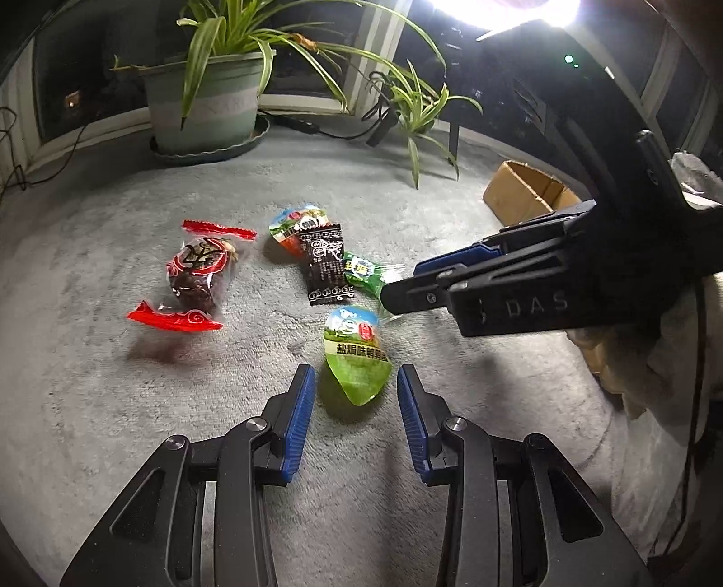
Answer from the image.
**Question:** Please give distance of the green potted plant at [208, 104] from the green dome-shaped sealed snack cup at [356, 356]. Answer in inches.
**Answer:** 10.2 in.

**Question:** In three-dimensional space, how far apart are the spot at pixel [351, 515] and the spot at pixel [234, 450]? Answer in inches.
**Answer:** 3.1 in.

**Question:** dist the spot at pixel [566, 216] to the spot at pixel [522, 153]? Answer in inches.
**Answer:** 24.5 in.

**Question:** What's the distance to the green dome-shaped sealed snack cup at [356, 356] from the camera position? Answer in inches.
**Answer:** 5.2 in.

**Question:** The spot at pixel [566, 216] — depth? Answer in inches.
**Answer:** 4.2 in.

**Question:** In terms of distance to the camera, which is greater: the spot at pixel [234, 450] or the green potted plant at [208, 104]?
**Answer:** The green potted plant at [208, 104].

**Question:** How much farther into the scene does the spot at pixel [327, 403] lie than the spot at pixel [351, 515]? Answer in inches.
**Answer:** 1.3 in.

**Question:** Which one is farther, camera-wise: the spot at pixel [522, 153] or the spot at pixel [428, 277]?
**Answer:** The spot at pixel [522, 153].

